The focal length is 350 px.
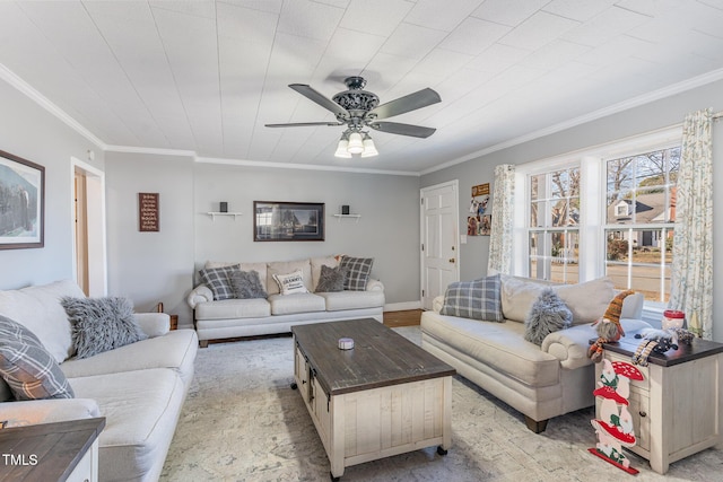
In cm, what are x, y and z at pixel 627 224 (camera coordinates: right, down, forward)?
(234, -15, 305)

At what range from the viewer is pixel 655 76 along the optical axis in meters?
2.39

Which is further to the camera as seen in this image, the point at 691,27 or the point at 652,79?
the point at 652,79

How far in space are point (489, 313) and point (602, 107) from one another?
202 centimetres

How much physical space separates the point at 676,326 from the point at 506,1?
6.77 ft

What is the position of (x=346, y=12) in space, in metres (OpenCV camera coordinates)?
(-0.07, -1.11, 1.69)

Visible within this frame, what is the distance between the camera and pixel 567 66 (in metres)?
2.24

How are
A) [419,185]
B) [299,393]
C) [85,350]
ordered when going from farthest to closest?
1. [419,185]
2. [299,393]
3. [85,350]

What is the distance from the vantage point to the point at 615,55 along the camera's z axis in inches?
83.2

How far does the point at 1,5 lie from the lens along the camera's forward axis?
63.9 inches

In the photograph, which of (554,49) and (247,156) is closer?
(554,49)

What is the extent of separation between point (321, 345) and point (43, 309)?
1.75m

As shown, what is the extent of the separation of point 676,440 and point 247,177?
202 inches

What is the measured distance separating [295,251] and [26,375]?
3.98 metres

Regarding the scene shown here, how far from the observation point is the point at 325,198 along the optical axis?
18.2 feet

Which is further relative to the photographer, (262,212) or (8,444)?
(262,212)

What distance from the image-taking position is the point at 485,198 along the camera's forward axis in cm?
445

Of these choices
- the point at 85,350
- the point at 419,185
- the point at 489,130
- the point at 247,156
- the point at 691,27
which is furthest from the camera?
the point at 419,185

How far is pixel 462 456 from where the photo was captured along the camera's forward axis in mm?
1989

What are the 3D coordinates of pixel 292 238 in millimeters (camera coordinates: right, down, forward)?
(-1074, -35, 5355)

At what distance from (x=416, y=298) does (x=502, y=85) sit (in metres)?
4.15

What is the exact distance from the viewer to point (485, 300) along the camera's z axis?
321 centimetres

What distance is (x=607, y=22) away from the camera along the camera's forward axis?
69.9 inches
